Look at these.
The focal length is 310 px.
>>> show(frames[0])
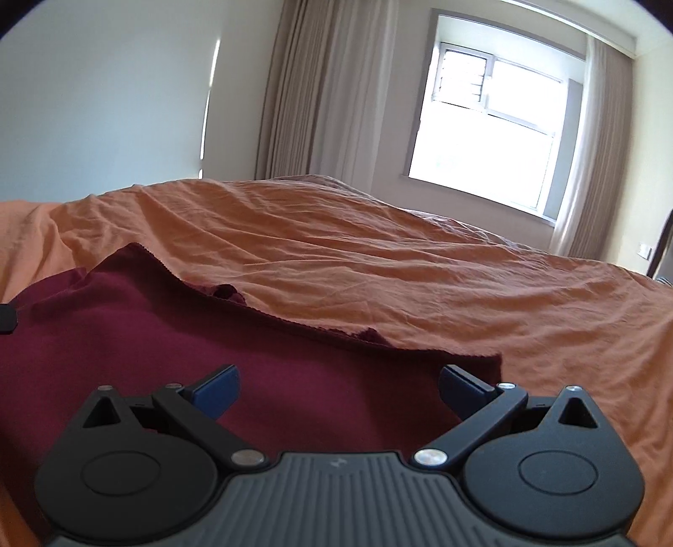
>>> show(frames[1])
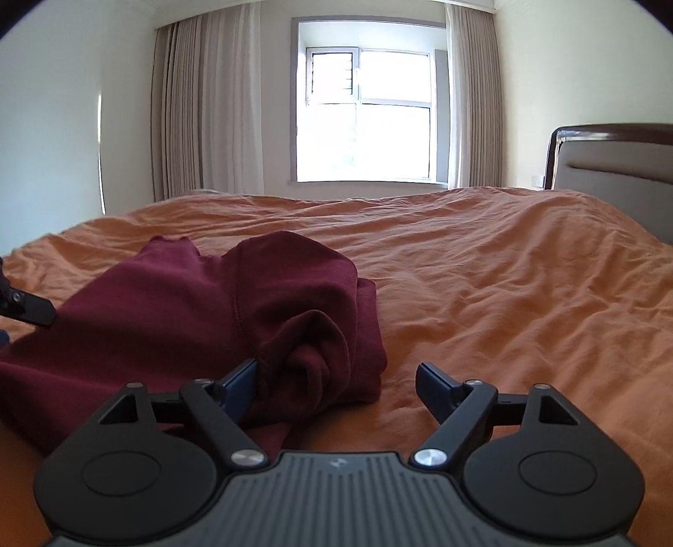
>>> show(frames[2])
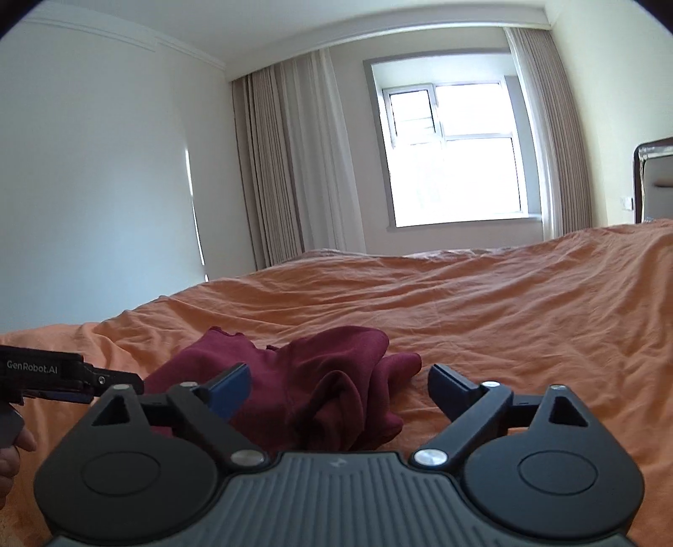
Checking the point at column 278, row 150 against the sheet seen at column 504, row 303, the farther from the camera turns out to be the point at column 278, row 150.
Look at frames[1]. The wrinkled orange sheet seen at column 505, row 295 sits 27 centimeters from the camera.
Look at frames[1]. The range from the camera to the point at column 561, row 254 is 36 centimeters.
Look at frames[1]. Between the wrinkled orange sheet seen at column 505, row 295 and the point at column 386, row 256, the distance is 18 centimeters.
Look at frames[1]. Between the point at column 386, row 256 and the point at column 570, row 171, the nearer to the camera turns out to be the point at column 386, row 256.
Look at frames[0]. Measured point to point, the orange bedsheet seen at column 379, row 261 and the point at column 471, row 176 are 283 centimeters apart.
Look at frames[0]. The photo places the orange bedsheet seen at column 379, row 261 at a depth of 44 centimeters.
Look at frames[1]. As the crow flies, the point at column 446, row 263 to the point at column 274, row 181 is 254 centimeters.
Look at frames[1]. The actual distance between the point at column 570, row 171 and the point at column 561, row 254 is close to 138 centimeters.
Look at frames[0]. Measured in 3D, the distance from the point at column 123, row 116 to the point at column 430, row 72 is 232 centimeters.
